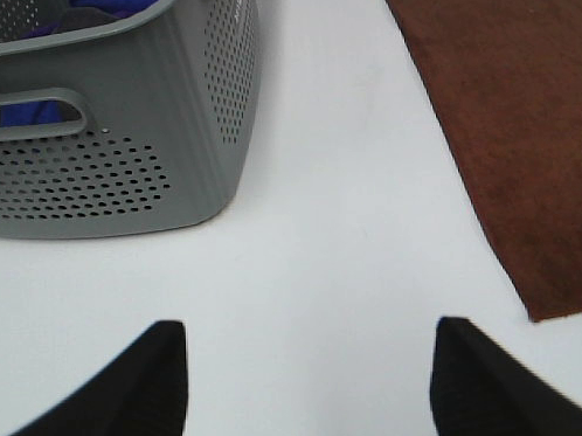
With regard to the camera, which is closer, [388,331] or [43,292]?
[388,331]

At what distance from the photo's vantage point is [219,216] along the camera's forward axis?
480 mm

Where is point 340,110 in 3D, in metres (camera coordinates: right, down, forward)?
(0.047, -0.102, 0.542)

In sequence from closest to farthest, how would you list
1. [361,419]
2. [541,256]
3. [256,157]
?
[361,419] < [541,256] < [256,157]

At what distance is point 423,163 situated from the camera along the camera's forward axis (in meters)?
0.486

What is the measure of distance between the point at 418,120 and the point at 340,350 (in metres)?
0.234

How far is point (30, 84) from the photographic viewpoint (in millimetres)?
346

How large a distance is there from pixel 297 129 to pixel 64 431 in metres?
0.471

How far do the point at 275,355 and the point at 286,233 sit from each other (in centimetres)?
10.4

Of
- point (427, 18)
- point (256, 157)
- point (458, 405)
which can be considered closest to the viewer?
point (458, 405)

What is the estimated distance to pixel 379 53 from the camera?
590mm

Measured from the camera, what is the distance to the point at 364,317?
402 mm

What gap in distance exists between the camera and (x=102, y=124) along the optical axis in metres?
0.379

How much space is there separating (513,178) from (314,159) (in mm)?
166

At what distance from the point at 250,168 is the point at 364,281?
15.4cm

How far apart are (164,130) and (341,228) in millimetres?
156

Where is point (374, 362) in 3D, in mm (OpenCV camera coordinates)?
(55, 95, 381)

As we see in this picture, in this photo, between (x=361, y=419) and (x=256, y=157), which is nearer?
(x=361, y=419)

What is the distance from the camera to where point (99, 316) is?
0.436 metres

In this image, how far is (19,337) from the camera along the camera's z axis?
434mm

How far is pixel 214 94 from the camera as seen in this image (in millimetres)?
424

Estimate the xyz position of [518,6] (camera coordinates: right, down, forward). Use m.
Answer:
(0.241, -0.224, 0.605)

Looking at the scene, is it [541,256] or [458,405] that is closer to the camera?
[458,405]
